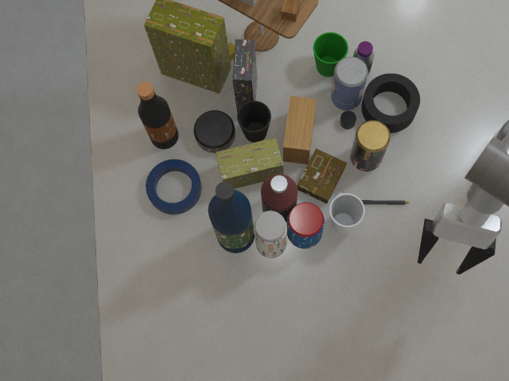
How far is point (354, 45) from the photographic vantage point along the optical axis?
1558 mm

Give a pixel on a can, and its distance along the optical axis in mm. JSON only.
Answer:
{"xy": [214, 131], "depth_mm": 1472}

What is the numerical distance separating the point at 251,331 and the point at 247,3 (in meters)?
0.64

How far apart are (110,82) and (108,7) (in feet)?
0.61

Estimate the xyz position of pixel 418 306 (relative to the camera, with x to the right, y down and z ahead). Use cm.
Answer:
(31.8, 22.5, 138.6)

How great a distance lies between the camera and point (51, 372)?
7.273 feet

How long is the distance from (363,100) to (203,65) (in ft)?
1.10

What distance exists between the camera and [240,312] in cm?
139.5

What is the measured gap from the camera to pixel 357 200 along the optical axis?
1.36 m

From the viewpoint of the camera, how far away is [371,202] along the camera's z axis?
4.734 ft

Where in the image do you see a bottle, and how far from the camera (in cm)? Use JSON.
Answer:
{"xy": [156, 117], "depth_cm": 135.7}

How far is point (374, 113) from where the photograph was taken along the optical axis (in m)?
1.46

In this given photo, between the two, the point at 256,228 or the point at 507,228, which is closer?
the point at 256,228

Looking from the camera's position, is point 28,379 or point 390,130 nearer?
point 390,130

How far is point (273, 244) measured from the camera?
130.2 cm

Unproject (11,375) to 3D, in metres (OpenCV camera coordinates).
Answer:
(-0.752, 0.575, 2.218)

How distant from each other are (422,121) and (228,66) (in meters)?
0.42

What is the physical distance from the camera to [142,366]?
1.37 m

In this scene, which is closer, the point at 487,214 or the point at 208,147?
the point at 487,214
